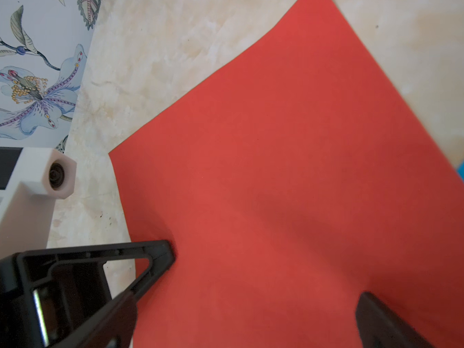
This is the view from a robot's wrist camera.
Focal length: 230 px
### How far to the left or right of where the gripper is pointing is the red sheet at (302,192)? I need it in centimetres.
I'd say 2.7 cm to the right.

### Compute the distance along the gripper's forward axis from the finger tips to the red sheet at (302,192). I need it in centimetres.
The red sheet at (302,192) is 3.7 cm ahead.

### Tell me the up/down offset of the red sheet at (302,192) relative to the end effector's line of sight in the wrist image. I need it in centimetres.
3.2 cm up.

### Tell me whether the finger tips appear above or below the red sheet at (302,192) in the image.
In the image, the finger tips are below the red sheet at (302,192).

